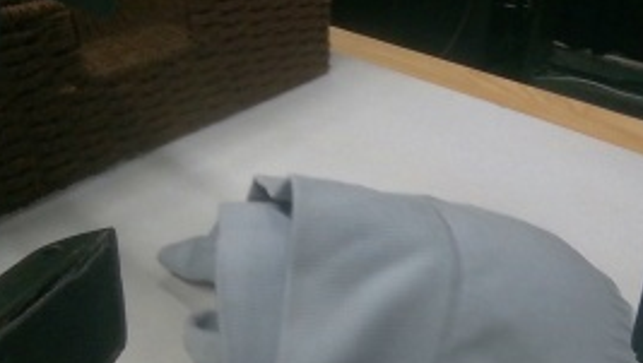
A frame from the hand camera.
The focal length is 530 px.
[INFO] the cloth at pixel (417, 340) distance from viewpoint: 16 cm
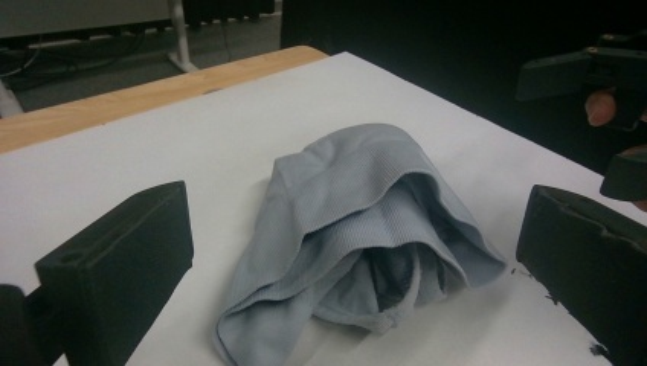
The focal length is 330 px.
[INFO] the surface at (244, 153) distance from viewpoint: 34 cm
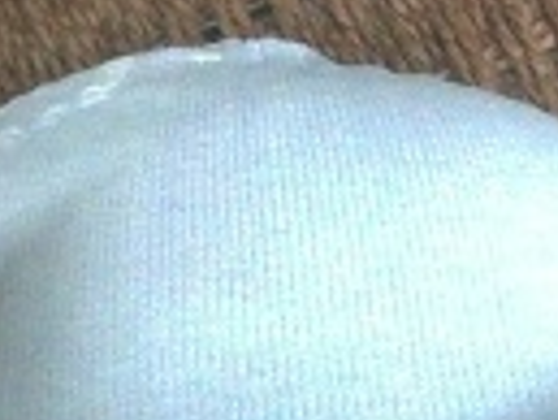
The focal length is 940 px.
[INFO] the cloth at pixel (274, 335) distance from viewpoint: 10 cm
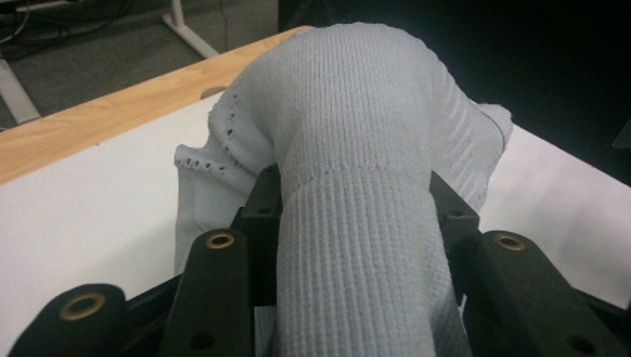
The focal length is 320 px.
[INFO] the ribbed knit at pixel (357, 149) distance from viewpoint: 7 cm
